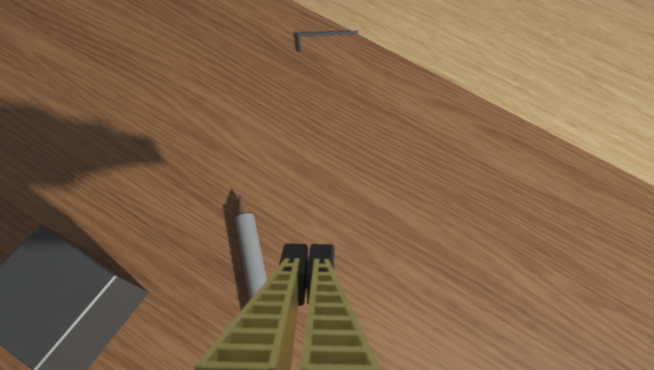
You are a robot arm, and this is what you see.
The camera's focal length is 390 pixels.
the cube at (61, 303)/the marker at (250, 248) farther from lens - the marker
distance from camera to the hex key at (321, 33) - 33.8 cm
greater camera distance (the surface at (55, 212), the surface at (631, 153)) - the surface at (631, 153)
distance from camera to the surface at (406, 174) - 29.0 cm
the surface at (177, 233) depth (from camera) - 25.8 cm
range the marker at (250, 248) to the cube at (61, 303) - 9.9 cm
